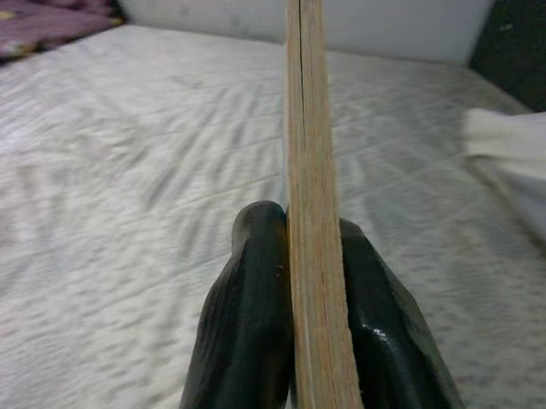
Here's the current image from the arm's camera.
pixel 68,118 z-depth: 60.5 cm
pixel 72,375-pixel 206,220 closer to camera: Pixel 72,375
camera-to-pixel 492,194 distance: 54.9 cm
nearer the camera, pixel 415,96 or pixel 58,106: Pixel 58,106
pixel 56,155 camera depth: 50.6 cm
